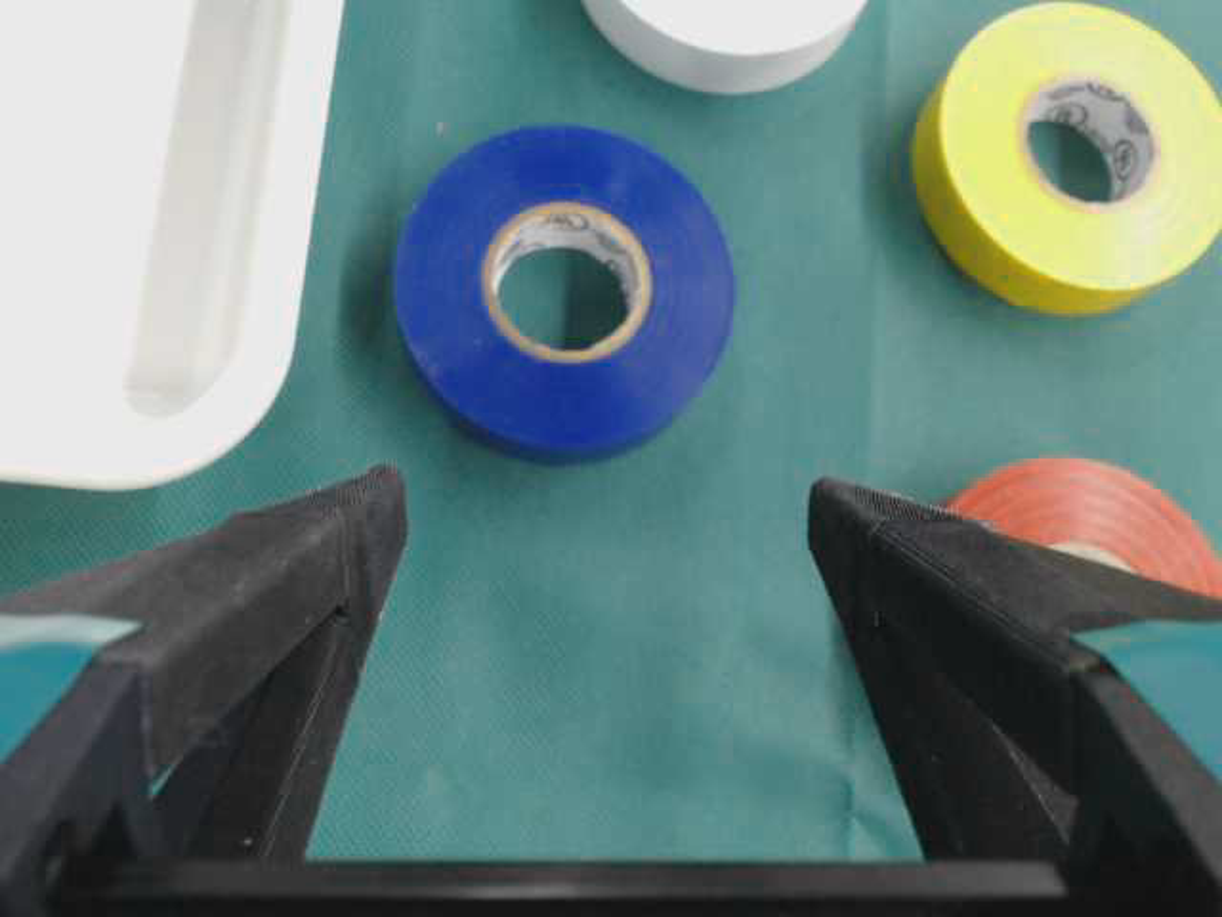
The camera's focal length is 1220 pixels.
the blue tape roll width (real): 7.3 cm
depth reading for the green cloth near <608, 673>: 26.5 cm
